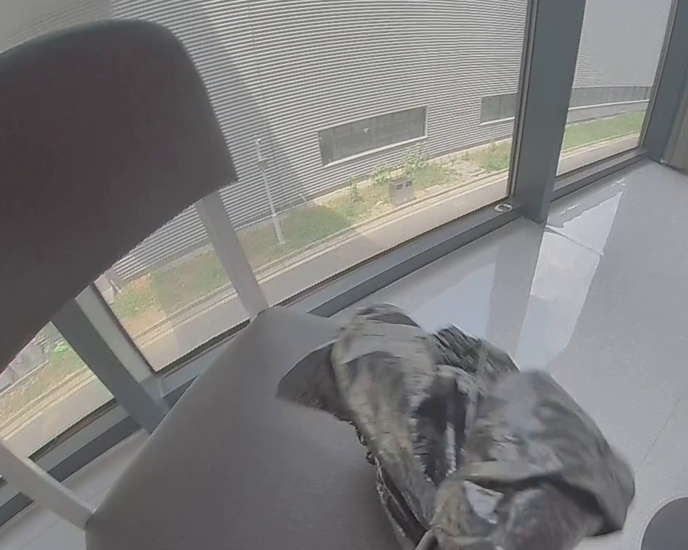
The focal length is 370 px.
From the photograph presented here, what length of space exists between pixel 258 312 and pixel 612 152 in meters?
2.200

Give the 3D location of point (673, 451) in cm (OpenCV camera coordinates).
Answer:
(73.6, 39.5, 56.4)

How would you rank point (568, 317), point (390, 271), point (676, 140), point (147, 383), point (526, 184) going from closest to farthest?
point (147, 383) → point (568, 317) → point (390, 271) → point (526, 184) → point (676, 140)

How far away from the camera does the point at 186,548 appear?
0.272 m

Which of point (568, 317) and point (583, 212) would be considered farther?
point (583, 212)

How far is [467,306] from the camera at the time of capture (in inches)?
41.84

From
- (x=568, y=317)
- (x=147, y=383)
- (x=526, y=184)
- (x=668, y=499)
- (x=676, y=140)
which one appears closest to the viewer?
(x=668, y=499)

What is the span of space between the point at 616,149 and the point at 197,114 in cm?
228.2

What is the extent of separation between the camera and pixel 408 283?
118.1 centimetres

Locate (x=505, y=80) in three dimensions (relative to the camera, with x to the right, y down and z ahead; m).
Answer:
(0.521, -0.705, 1.163)

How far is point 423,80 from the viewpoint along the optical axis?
3.334 feet

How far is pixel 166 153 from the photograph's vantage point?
0.362 meters

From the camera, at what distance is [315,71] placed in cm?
86.3

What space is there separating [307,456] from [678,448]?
861mm

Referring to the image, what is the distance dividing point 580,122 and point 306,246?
140.4cm

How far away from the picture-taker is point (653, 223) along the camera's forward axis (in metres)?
1.311

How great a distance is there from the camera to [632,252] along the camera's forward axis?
116.7 cm

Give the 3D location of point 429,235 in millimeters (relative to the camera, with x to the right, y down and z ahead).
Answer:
(290, -139, 1273)

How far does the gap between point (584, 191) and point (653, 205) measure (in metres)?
0.377

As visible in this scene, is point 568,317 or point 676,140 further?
point 676,140

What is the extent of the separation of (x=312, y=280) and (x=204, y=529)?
2.856ft

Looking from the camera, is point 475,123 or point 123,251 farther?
point 475,123

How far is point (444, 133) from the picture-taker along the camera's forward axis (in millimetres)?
1146
